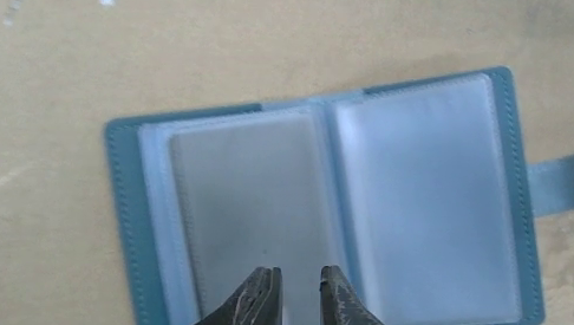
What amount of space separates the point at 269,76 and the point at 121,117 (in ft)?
0.190

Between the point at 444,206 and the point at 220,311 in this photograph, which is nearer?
the point at 220,311

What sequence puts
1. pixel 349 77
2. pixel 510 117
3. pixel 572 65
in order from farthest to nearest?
pixel 572 65, pixel 349 77, pixel 510 117

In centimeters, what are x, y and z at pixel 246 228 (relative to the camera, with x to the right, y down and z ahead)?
(-1.5, 2.5, 19.3)

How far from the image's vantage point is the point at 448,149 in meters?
0.186

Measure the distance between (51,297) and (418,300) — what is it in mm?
135

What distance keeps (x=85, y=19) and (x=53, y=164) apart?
5.3 centimetres

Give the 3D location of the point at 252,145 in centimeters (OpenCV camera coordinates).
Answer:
(-1.3, -0.6, 19.7)

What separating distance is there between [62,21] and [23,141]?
4.4 centimetres

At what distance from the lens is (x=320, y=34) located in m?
0.211

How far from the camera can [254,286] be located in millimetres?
121

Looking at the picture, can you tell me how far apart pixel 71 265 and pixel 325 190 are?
0.315ft

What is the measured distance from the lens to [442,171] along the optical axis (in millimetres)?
188

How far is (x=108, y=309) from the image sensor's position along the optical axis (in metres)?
0.185

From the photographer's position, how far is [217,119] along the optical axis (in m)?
0.192

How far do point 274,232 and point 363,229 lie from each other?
35mm

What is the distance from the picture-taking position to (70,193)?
7.26 inches

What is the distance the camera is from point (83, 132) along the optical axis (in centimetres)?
18.7

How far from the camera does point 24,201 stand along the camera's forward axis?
181 mm

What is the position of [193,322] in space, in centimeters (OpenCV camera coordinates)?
(-3.4, 5.9, 18.8)

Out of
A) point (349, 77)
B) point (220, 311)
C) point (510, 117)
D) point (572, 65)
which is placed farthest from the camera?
point (572, 65)

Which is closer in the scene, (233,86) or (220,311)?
(220,311)
